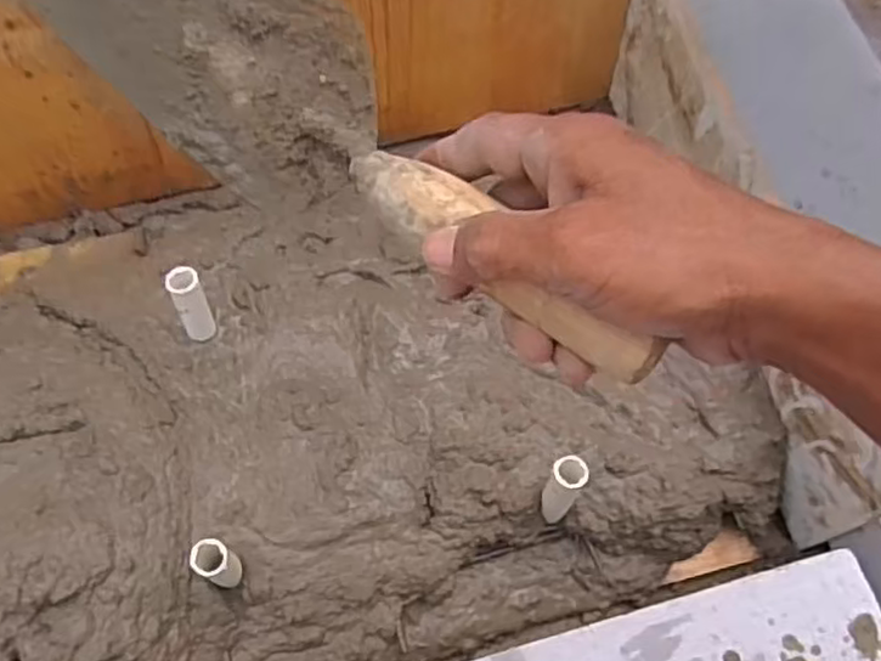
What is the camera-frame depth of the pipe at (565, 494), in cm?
56.3
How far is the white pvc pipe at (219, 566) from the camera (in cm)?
52.6
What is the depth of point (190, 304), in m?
0.570
